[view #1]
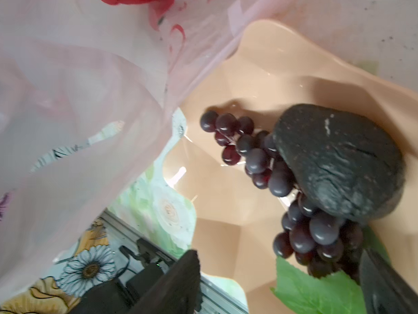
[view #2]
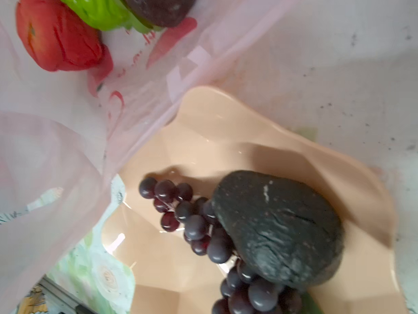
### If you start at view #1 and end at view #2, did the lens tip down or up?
up

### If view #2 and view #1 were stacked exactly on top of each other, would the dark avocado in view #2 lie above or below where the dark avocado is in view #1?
below

